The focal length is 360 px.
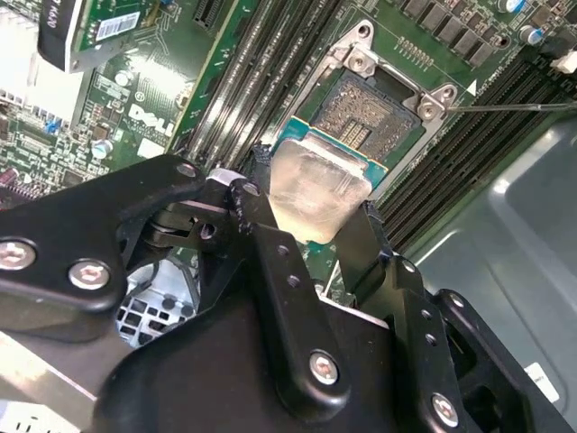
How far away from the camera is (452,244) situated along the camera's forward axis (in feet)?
0.745

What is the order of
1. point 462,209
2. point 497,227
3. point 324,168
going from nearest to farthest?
point 324,168
point 497,227
point 462,209

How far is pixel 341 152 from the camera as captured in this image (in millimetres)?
139

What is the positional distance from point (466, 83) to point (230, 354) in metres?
0.184

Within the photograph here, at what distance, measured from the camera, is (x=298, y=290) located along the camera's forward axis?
0.077 meters

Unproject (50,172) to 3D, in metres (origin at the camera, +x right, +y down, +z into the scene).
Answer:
(-0.145, -0.026, 0.218)

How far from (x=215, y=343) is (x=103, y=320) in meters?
0.019

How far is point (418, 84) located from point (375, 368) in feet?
0.509

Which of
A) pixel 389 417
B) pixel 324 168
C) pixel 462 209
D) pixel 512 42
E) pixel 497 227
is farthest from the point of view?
pixel 462 209

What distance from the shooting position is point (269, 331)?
69mm

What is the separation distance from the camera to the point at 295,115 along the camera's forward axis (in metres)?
0.194

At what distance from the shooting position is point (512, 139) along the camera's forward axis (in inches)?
7.87

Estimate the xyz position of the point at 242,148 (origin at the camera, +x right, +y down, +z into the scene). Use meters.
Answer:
(-0.026, -0.038, 0.205)

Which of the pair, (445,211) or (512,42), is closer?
(512,42)

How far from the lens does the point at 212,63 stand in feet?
0.504

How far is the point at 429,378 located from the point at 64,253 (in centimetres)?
7.4

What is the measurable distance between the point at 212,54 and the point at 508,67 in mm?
147

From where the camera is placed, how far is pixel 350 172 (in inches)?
5.52

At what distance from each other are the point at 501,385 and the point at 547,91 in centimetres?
16.4

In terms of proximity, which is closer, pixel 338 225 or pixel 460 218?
pixel 338 225

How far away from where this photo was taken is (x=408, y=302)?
0.315ft

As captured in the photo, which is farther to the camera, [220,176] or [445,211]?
[445,211]

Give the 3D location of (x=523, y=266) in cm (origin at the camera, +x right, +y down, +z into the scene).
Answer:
(11.9, 2.6, 17.8)
